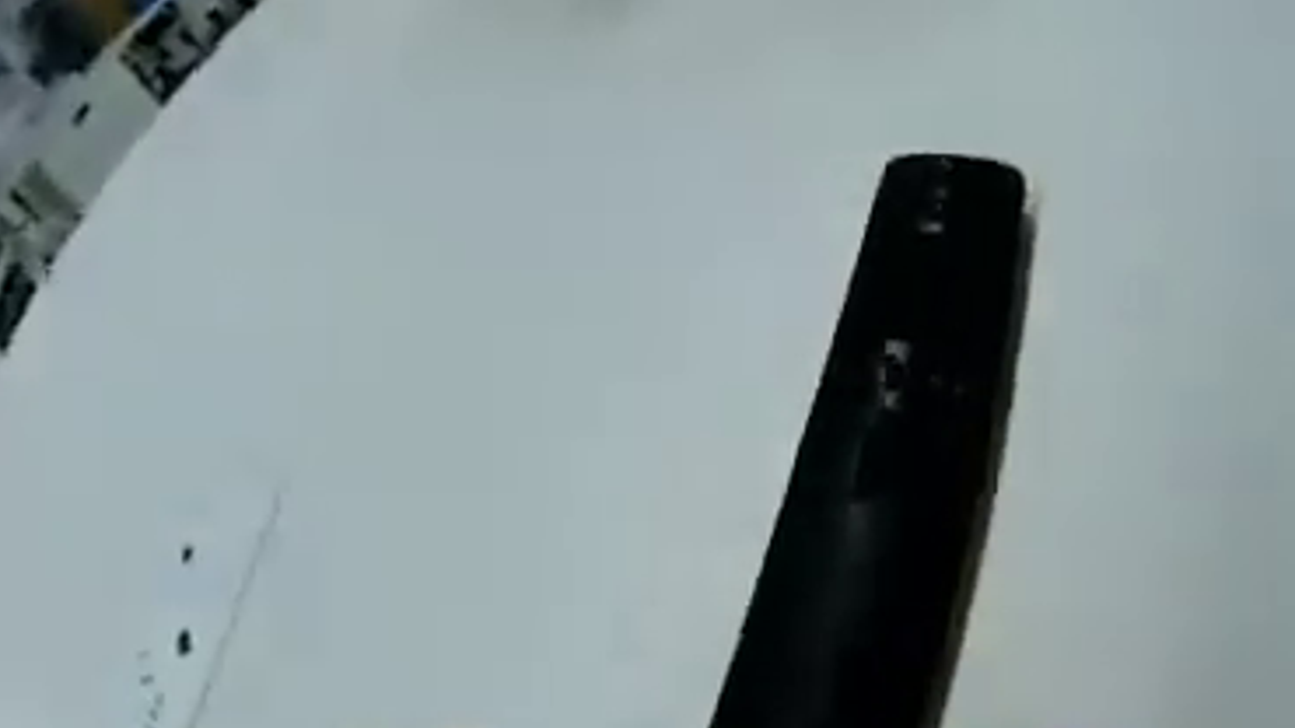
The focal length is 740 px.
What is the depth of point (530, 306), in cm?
21.0
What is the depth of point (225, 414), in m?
0.24
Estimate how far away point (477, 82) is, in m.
0.29
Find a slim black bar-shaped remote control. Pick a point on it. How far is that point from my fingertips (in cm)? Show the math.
Where the fingertips would meet: pixel (742, 672), depth ~ 12.4 cm
Slim black bar-shaped remote control: pixel (845, 649), depth ~ 12.9 cm
Ahead = object depth - fingertip depth = 12.9 - 12.4 = 0.5 cm
Right of the fingertips ~ 1.9 cm
Down from the fingertips ~ -0.3 cm
Straight-line distance = sqrt(ahead**2 + right**2 + down**2) = sqrt(0.5**2 + 1.9**2 + (-0.3)**2) = 2.0 cm
